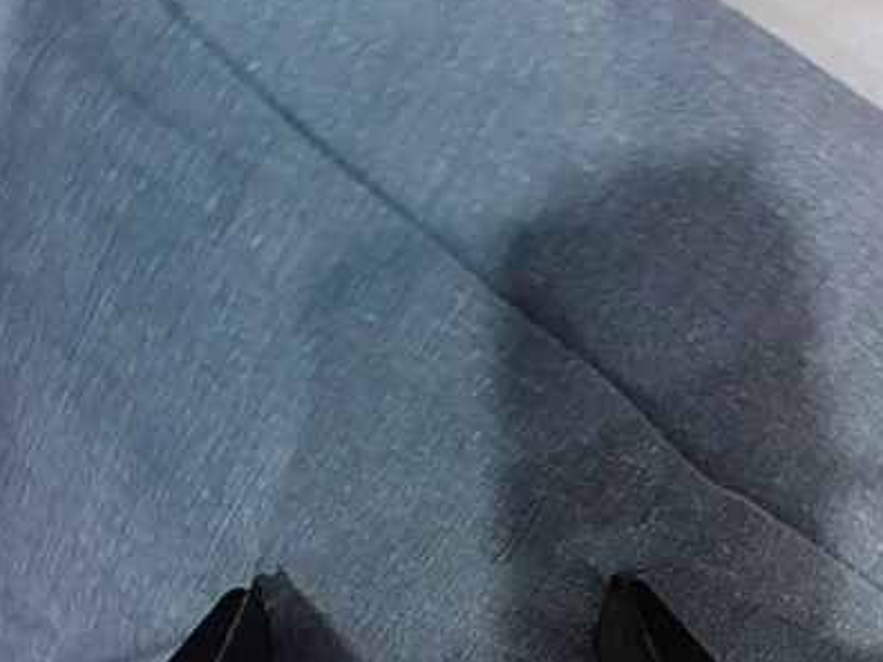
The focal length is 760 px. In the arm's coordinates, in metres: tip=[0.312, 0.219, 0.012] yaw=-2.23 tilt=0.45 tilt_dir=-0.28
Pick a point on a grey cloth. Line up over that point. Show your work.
Grey cloth: pixel (222, 200)
Going straight down, the gripper lands at: (435, 625)
Error right in the picture ≈ -0.028 m
Error up in the picture ≈ 0.057 m
Picture right, in the arm's axes = (cos(yaw), sin(yaw)) = (cos(-2.23), sin(-2.23)) = (-0.612, -0.790)
Picture up, in the arm's axes = (-sin(yaw), cos(yaw)) = (0.790, -0.612)
Move = error right × picture right + error up × picture up = -0.028 × (-0.612, -0.790) + 0.057 × (0.790, -0.612) = (0.062, -0.013) m
New position = tip + move = (0.312, 0.219) + (0.062, -0.013) = (0.374, 0.206) m
Distance to move = √(0.062² + (-0.013)²) = 0.063 m
Lined up already (within 0.02 m)? 0.063 ≥ 0.02, so no
